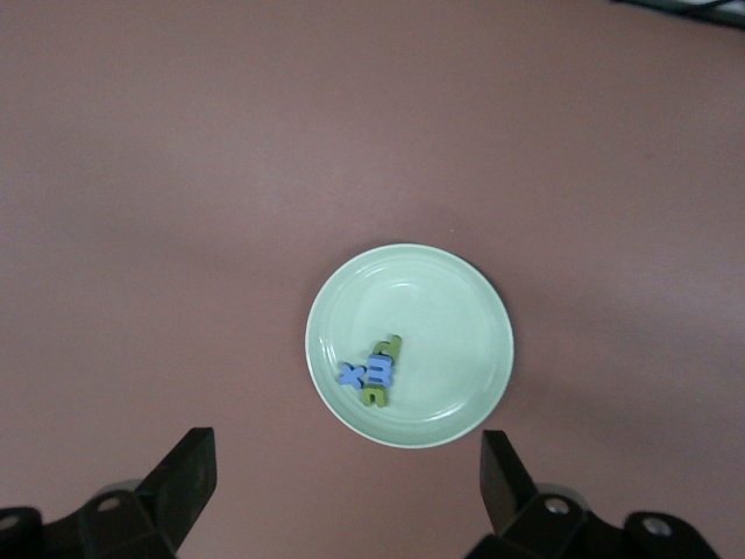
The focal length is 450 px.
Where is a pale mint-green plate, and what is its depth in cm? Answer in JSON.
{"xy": [414, 291], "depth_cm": 44.6}
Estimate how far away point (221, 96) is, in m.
0.466
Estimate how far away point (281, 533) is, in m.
0.499
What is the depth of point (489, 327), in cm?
43.2
